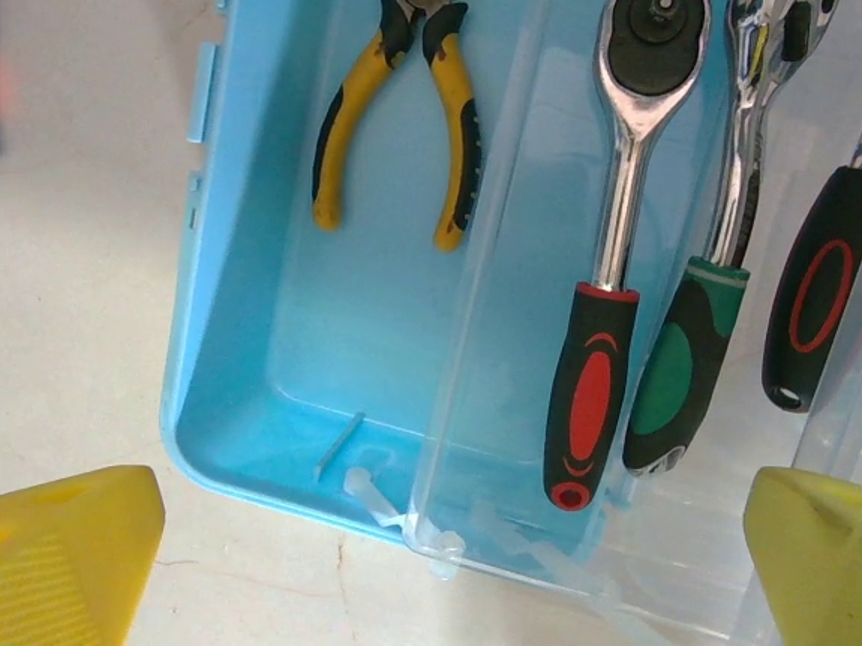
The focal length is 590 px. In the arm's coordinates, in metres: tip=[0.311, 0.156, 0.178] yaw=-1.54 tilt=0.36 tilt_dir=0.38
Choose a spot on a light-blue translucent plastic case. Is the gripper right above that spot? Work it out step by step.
Light-blue translucent plastic case: pixel (291, 339)
Going straight down, the gripper lands at: (500, 315)
Gap right in the picture ≈ -0.094 m
Gap up in the picture ≈ -0.014 m
Picture right, in the arm's axes = (cos(yaw), sin(yaw)) = (cos(-1.54), sin(-1.54)) = (0.031, -1.000)
Picture up, in the arm's axes = (-sin(yaw), cos(yaw)) = (1.000, 0.031)
Move = gap right × picture right + gap up × picture up = -0.094 × (0.031, -1.000) + (-0.014) × (1.000, 0.031) = (-0.017, 0.094) m
Goal = tip + move = (0.311, 0.156) + (-0.017, 0.094) = (0.294, 0.250) m
Distance to move = √((-0.017)² + 0.094²) = 0.096 m
Lined up (within 0.02 m)? 0.096 ≥ 0.02, so no
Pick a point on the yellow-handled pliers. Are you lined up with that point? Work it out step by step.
Yellow-handled pliers: pixel (453, 80)
Going straight down, the gripper lands at: (500, 315)
Gap right in the picture ≈ -0.019 m
Gap up in the picture ≈ 0.097 m
Picture right, in the arm's axes = (cos(yaw), sin(yaw)) = (cos(-1.54), sin(-1.54)) = (0.031, -1.000)
Picture up, in the arm's axes = (-sin(yaw), cos(yaw)) = (1.000, 0.031)
Move = gap right × picture right + gap up × picture up = -0.019 × (0.031, -1.000) + 0.097 × (1.000, 0.031) = (0.096, 0.022) m
Goal = tip + move = (0.311, 0.156) + (0.096, 0.022) = (0.407, 0.178) m
Distance to move = √(0.096² + 0.022²) = 0.098 m
Lined up (within 0.02 m)? 0.098 ≥ 0.02, so no
